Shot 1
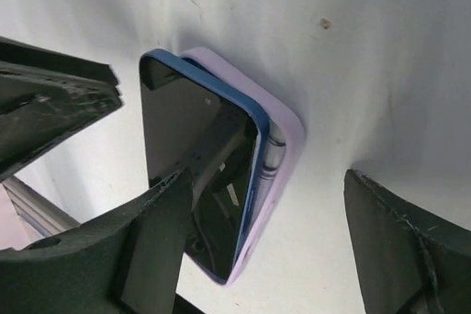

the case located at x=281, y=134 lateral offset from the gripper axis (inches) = right 0.3
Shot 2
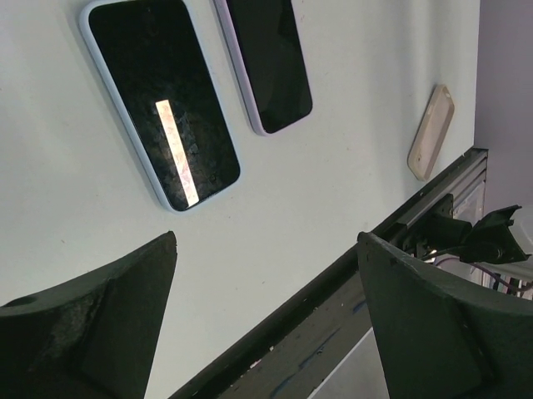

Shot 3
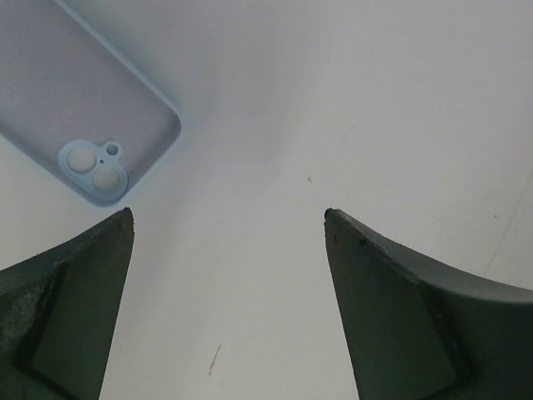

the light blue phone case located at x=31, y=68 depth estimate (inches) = 7.6
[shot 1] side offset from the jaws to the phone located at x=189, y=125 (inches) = left 1.4
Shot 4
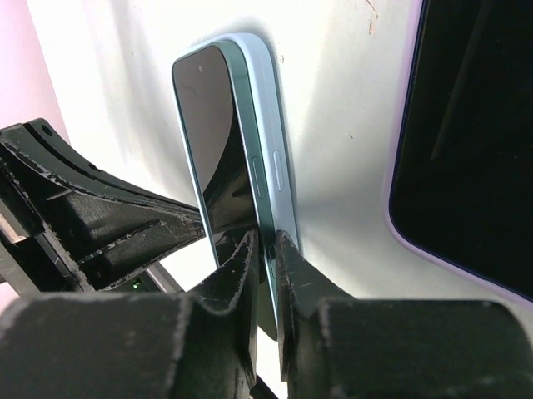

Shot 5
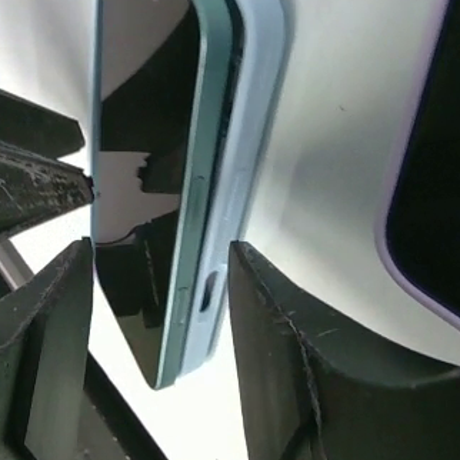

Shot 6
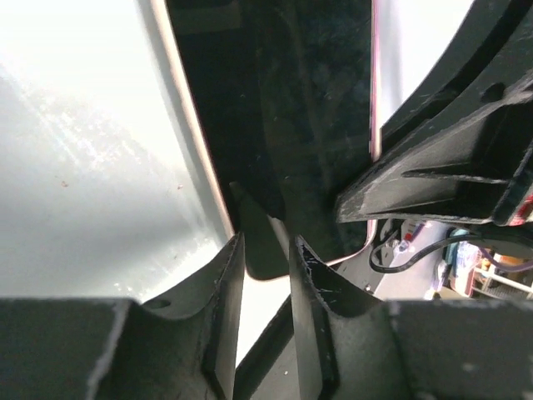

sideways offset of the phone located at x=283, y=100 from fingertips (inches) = right 0.3
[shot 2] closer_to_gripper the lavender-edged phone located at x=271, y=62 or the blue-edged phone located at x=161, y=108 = blue-edged phone
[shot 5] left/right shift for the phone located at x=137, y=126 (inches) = left 0.3
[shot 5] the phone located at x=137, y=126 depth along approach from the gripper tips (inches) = 1.7
